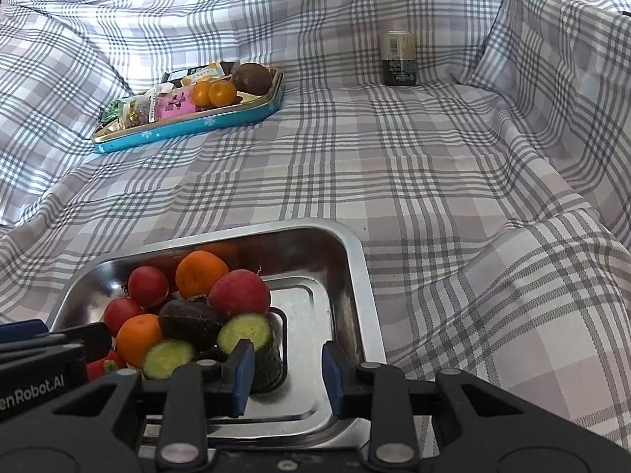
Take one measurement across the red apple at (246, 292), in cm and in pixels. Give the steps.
Actual size ≈ 4.1 cm
Opposite edges: (208, 296), (269, 290)
Size in pixels = √((269 − 208)² + (296 − 290)²) = 61 px
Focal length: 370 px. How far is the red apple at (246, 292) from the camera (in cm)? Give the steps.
Depth = focal length × actual size ÷ size in pixels = 370 × 4.1 ÷ 61 = 24.9 cm
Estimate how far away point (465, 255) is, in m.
0.264
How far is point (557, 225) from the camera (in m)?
0.178
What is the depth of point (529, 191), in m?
0.264
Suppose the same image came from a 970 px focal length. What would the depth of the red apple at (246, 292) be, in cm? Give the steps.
Depth = focal length × actual size ÷ size in pixels = 970 × 4.1 ÷ 61 = 65.2 cm
